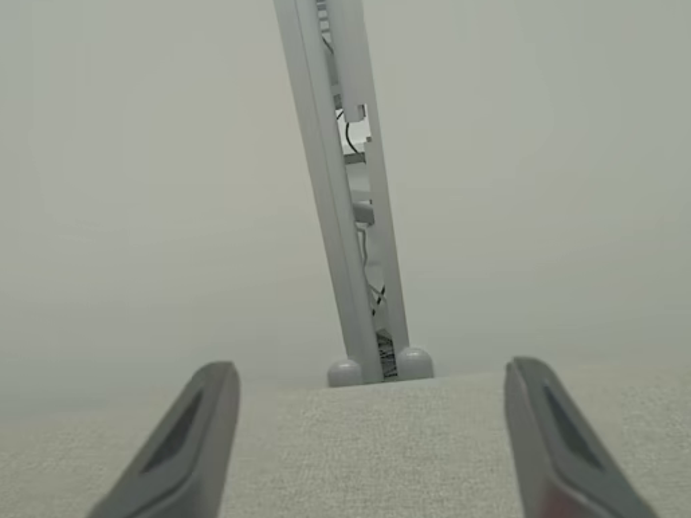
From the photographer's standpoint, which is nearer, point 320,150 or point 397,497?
point 397,497

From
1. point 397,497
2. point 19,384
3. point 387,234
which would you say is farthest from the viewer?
point 19,384

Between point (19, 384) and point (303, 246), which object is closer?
point (303, 246)

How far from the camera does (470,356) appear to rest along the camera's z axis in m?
0.703

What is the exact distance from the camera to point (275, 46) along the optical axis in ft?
2.049

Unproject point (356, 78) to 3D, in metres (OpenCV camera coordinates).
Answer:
(0.010, -0.168, 0.634)

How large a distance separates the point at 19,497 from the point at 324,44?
0.459 m

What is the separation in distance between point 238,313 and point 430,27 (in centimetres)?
33.9

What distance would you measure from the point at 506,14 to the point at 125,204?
0.406m

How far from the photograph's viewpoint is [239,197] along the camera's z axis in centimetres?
66.9

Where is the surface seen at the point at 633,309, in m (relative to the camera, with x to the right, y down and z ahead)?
(0.294, 0.050, 0.663)

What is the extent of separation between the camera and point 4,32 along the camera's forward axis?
2.109ft

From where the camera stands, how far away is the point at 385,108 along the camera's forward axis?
0.637 metres

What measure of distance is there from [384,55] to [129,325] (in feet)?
1.267

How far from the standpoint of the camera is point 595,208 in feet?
2.091

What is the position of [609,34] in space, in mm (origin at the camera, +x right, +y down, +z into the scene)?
(232, -197, 591)

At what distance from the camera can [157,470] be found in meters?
0.082

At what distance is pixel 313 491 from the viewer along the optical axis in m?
0.312

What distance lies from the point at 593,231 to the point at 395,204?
19.6 centimetres

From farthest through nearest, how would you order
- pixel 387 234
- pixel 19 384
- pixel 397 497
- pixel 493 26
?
pixel 19 384 → pixel 387 234 → pixel 493 26 → pixel 397 497

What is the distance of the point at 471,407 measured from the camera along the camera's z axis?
14.41 inches

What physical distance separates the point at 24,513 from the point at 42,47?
18.40 inches

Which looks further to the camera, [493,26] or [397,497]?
[493,26]
